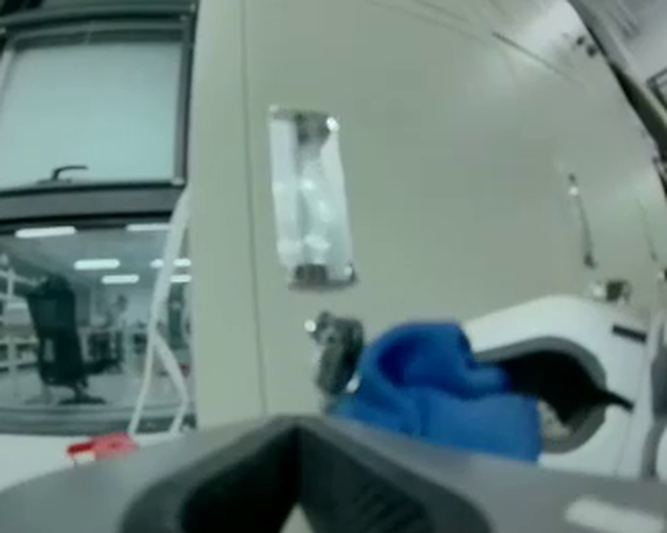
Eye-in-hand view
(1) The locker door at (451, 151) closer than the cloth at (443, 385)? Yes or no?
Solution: no
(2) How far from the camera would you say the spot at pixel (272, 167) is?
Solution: 16.0 cm from the camera.
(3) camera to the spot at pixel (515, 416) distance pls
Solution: 10.4 cm or so.
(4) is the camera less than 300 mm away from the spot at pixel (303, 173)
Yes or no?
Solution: yes
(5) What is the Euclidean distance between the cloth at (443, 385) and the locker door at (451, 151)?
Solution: Straight line: 17.6 cm.
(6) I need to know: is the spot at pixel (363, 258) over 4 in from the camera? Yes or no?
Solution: yes
